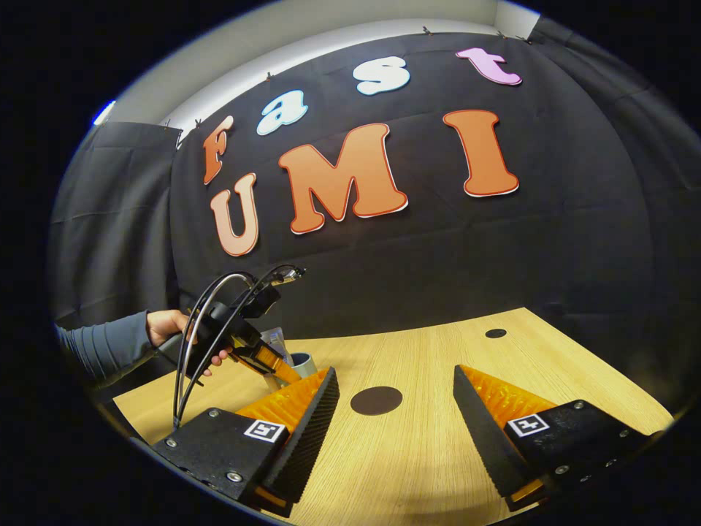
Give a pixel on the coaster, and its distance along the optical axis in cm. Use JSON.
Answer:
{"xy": [377, 400], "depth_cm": 32.7}

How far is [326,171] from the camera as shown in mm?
642

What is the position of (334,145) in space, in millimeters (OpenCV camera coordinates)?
(-61, -399, 623)

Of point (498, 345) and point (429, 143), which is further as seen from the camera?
point (429, 143)

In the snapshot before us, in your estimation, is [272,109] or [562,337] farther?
[272,109]

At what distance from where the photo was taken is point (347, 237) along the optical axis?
0.65m

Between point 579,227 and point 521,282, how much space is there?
10.00 inches

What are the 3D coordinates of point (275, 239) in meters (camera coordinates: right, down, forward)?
(-0.251, -0.087, 0.747)

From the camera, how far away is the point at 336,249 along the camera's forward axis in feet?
2.20

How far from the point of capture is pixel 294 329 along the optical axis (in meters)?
0.77

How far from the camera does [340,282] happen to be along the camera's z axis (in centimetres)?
68.3

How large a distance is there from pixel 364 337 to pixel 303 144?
0.71 m

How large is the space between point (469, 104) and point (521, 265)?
0.55m

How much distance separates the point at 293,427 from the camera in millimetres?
80

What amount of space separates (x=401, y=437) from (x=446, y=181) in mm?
613

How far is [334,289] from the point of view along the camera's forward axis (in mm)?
694

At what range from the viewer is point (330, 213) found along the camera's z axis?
0.66 meters

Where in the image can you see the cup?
[304,362]
